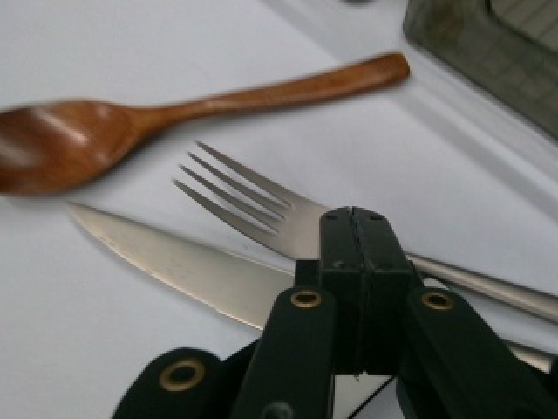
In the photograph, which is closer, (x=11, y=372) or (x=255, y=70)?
(x=11, y=372)

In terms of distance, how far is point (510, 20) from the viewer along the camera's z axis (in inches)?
6.86

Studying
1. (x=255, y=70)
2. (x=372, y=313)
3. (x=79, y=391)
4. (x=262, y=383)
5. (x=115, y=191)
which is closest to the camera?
(x=262, y=383)

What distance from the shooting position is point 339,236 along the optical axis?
0.085 metres

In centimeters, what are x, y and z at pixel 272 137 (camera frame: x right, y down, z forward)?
(-0.2, -3.0, 15.6)

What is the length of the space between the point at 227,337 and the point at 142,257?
0.138 ft

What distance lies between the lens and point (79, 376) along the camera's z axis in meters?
0.124

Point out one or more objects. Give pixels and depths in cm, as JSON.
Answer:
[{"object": "wooden spoon", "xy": [74, 149], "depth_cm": 14.9}, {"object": "knife", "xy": [178, 262], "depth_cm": 13.6}, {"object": "fork", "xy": [239, 201], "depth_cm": 14.4}]

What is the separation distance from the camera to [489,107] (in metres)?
0.155

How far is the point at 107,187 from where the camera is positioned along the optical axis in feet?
0.502

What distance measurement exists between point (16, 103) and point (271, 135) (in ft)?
0.380

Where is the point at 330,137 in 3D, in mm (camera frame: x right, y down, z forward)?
(21, -29, 153)

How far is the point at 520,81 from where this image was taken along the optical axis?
0.460ft

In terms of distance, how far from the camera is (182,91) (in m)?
0.171

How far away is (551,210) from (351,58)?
0.105 metres

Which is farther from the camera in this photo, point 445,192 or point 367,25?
point 367,25

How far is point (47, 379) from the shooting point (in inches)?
4.89

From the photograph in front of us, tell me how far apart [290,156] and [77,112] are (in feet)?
0.275
